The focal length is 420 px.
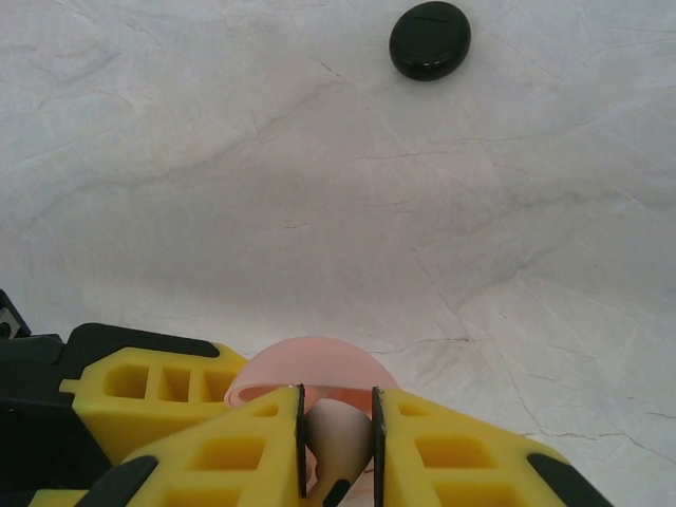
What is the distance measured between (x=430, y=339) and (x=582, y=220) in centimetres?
10.4

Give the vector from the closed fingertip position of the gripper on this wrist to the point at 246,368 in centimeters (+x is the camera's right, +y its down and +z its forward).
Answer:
(-2.4, -0.6, 1.4)

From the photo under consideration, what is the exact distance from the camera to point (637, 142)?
22.3 centimetres

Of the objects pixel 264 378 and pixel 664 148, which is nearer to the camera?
pixel 264 378

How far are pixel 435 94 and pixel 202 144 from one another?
0.548 feet

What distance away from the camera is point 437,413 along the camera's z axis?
76 millimetres

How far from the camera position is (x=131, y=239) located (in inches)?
11.93

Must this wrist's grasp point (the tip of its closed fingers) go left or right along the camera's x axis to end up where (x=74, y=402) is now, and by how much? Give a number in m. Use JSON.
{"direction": "left", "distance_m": 0.062}

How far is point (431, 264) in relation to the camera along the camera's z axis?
240 millimetres

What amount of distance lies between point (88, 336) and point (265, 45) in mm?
263

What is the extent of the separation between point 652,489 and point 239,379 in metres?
0.21

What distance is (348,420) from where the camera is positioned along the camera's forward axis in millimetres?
91

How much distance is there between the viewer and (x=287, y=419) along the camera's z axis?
0.07 m

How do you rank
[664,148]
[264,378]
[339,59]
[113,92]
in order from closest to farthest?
[264,378], [664,148], [339,59], [113,92]

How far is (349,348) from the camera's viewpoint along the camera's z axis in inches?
4.42

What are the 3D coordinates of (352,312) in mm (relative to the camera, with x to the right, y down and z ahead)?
(11, 34, 247)

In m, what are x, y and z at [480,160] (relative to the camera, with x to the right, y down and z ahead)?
(0.087, -0.056, 0.244)

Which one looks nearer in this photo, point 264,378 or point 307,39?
point 264,378

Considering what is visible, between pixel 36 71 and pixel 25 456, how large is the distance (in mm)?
393

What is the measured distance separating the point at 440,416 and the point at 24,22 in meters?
0.51

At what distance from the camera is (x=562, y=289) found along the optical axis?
218 mm

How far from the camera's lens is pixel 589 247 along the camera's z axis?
0.718ft

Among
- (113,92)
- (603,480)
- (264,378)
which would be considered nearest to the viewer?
(264,378)

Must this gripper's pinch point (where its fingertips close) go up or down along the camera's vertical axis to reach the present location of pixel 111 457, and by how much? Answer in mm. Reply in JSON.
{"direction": "down", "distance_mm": 19}

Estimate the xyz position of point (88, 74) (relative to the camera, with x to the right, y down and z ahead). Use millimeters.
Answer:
(-209, -154, 351)

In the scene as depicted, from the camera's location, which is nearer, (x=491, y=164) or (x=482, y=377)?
(x=482, y=377)

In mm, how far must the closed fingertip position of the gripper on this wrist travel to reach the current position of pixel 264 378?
22
